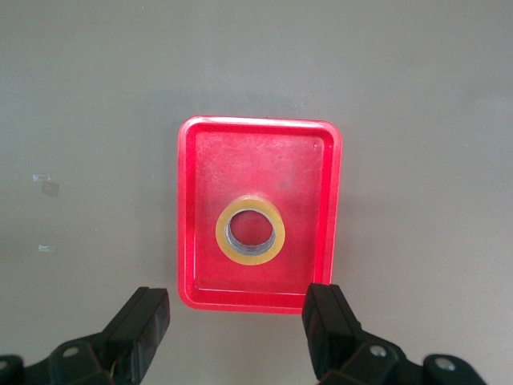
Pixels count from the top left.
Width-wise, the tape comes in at 11.2 centimetres.
